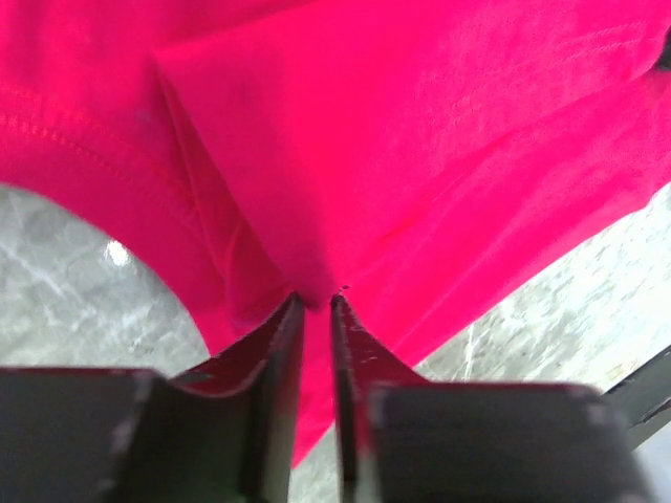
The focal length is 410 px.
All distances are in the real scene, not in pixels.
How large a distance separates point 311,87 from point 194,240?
0.063 m

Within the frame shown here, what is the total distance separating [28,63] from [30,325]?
0.082 m

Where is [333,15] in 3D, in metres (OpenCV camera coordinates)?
(0.000, -0.070, 0.119)

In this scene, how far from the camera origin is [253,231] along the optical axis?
0.143 meters

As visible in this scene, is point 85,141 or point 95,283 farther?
point 95,283

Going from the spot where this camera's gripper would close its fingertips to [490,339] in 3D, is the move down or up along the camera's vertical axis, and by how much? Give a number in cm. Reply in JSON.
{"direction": "down", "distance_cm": 3.2}

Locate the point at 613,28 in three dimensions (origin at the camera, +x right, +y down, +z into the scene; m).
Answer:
(0.109, -0.088, 0.158)

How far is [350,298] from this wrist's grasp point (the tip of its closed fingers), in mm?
24

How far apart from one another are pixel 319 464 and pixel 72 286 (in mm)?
162

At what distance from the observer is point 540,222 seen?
19.7cm

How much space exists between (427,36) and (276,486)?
134mm

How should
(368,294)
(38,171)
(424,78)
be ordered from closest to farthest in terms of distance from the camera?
(38,171)
(424,78)
(368,294)

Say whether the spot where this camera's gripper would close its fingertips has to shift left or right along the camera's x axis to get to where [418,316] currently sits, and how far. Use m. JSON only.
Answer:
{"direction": "right", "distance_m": 0.045}

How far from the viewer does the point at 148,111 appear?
0.388ft

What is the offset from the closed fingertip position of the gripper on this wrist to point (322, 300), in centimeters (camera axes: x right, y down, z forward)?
(0.2, 0.0, 0.6)

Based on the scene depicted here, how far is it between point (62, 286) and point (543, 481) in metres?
0.147

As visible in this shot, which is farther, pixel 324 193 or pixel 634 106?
pixel 634 106

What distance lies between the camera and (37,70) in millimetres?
104

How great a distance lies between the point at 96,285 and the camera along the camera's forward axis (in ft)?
0.451

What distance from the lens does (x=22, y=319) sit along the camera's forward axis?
13.3cm

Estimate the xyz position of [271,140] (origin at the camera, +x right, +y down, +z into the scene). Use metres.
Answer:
(-0.020, -0.036, 0.129)

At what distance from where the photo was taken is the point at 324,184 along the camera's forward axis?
13.9cm

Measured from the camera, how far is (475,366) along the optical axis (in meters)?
0.243

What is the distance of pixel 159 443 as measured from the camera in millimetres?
38

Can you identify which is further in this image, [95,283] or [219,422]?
[95,283]

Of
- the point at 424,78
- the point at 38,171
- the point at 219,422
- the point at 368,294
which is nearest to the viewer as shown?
the point at 219,422

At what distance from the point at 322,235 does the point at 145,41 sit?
78 millimetres
